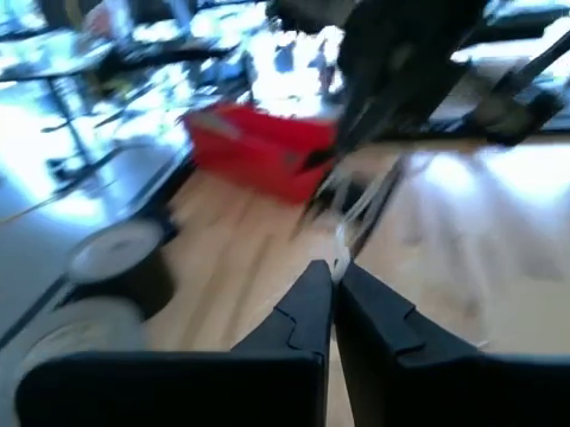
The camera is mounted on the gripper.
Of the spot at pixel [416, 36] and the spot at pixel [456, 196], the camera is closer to the spot at pixel [416, 36].
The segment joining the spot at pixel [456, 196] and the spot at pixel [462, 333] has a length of 25.1cm.
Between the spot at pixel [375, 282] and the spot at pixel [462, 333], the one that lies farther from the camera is the spot at pixel [462, 333].
